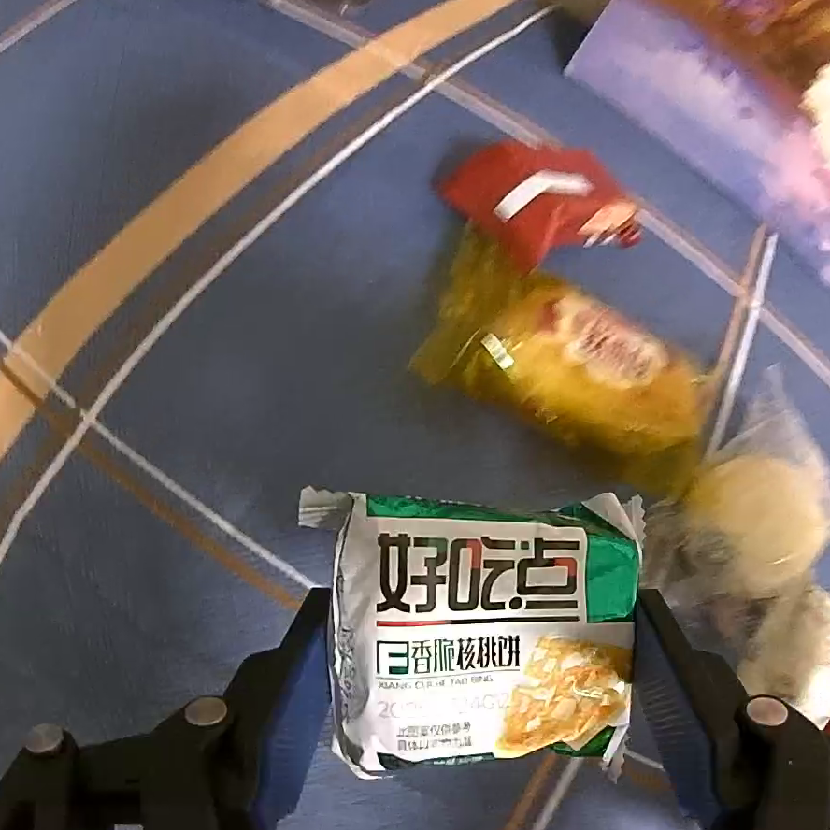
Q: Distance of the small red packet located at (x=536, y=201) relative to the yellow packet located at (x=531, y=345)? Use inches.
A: 2.4 in
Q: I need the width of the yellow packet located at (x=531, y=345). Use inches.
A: 1.9 in
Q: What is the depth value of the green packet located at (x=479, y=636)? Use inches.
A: 4.0 in
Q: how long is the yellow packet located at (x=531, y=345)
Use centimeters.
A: 10.1 cm
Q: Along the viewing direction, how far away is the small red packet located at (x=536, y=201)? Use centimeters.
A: 19.3 cm
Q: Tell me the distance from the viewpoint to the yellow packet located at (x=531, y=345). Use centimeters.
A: 17.6 cm
